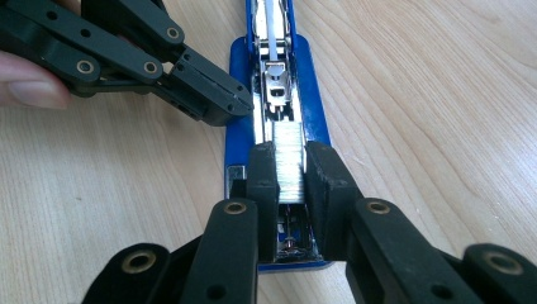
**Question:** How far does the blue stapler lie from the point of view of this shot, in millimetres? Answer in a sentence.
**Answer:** It's about 137 millimeters away.

